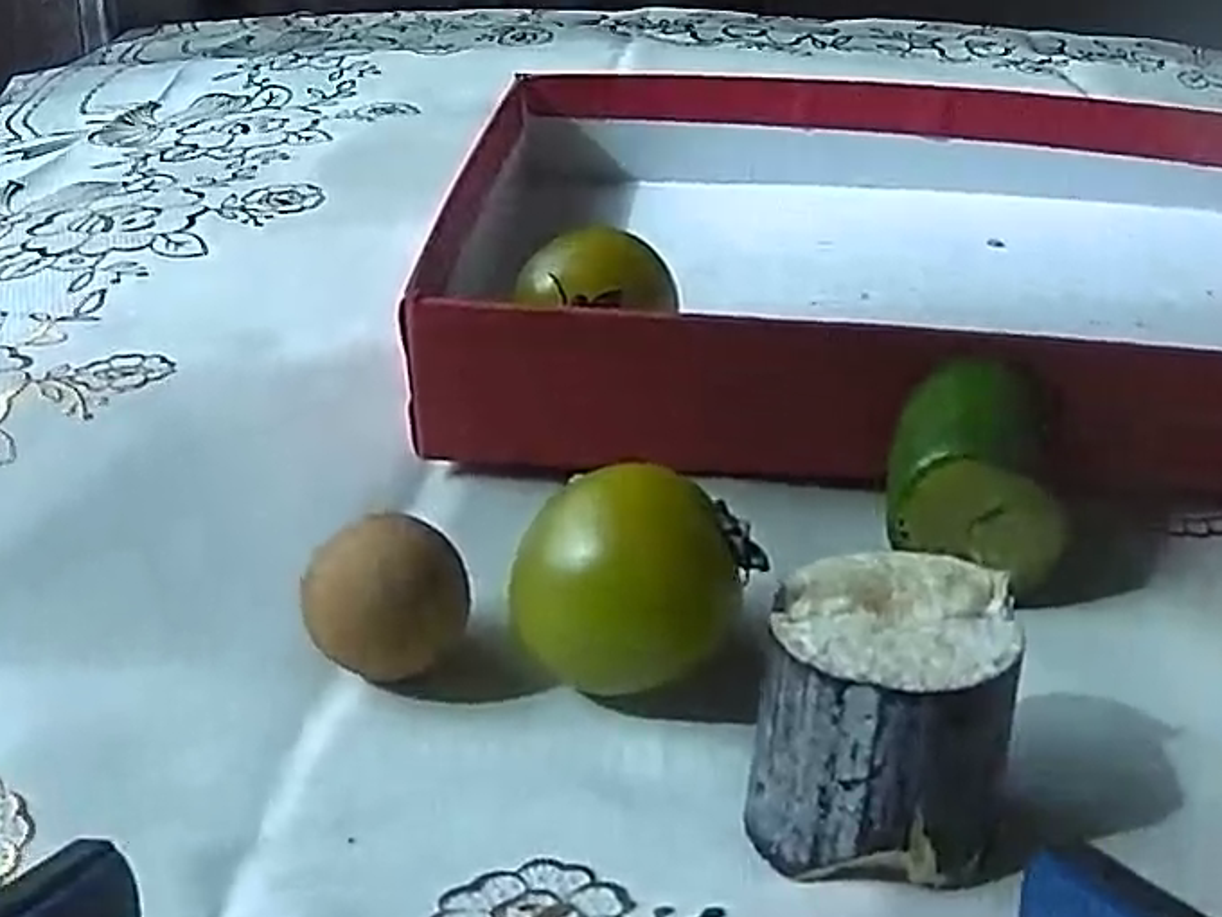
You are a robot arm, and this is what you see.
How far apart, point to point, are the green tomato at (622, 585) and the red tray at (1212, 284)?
24.0 centimetres
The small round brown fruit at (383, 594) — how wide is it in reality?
2.5 centimetres
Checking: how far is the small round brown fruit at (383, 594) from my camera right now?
19.5 centimetres
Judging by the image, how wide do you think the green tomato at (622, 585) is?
3.2 centimetres
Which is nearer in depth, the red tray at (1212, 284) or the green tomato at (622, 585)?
The green tomato
